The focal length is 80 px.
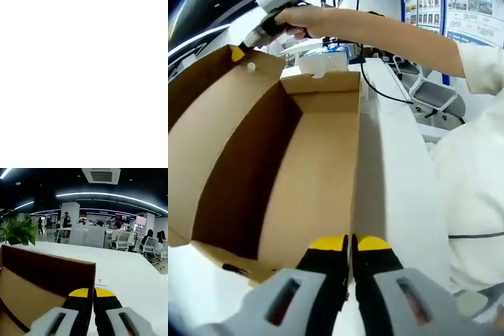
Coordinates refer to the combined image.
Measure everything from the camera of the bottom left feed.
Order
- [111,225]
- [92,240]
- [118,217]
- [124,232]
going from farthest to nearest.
[111,225] > [118,217] > [124,232] > [92,240]

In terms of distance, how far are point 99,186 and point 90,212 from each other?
259.0 cm

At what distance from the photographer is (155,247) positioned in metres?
1.983

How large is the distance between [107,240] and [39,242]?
239.0 cm

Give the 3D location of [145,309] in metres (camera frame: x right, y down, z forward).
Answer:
(0.239, 0.233, 0.199)

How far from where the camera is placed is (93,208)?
4.915m

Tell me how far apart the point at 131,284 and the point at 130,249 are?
341.0 cm

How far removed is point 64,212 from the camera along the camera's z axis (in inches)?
196.35

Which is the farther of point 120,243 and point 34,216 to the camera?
point 34,216

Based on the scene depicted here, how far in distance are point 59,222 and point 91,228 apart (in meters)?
4.827

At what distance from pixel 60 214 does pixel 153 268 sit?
5663mm

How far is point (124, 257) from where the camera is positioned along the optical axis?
0.720 metres

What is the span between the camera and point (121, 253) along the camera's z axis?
2.622 feet

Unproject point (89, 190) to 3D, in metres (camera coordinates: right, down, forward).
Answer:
(0.192, -2.641, 2.815)

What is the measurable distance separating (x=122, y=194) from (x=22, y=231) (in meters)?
3.901

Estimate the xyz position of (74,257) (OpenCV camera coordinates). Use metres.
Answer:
(-0.078, 0.044, 0.659)

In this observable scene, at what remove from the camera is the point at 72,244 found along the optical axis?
1.077 metres

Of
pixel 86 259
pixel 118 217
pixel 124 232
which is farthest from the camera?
pixel 118 217

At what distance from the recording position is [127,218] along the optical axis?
8.962 ft

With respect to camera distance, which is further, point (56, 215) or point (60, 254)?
point (56, 215)

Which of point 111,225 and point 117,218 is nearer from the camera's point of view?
point 117,218

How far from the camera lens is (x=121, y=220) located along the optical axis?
9.452 ft

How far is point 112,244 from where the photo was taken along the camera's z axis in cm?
260.3
